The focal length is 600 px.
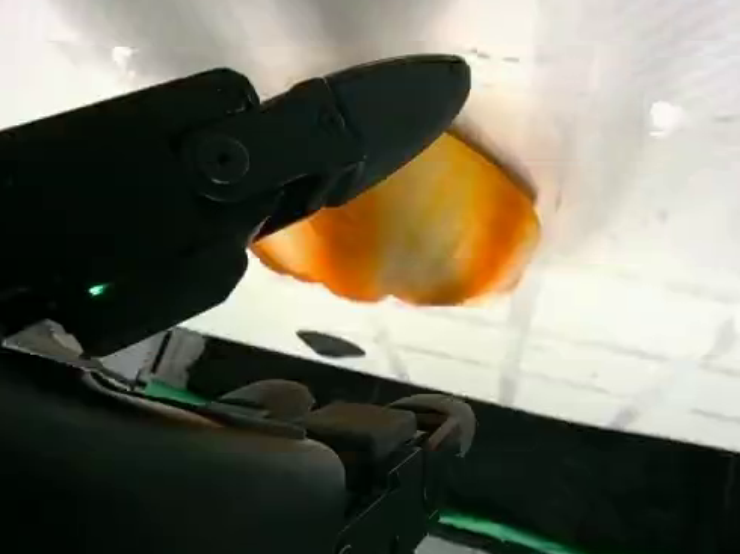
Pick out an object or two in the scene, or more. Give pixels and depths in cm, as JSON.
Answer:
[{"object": "bread", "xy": [423, 231], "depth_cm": 16.8}]

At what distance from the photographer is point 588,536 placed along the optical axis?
2.387 feet

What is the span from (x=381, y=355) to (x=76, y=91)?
0.327 metres

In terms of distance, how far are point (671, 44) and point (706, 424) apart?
1.125 feet

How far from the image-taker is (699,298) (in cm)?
23.4

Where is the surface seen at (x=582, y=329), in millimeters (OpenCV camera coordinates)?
(108, 27, 303)

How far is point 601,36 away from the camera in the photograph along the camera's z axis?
0.135 meters

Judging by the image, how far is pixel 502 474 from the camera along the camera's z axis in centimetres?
77.6

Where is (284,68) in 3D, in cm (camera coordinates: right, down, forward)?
(-2.5, -6.2, 17.9)

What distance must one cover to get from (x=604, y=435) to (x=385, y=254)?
2.350ft

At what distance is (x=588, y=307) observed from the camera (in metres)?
0.275

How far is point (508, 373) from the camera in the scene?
42.6cm

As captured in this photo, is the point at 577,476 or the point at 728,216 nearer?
the point at 728,216

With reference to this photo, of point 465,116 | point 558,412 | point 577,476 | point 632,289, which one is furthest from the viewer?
point 577,476

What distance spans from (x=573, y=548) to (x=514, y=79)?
0.725 meters

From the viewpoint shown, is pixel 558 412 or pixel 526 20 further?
pixel 558 412

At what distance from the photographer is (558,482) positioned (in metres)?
0.761

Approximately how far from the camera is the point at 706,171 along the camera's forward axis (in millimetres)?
165
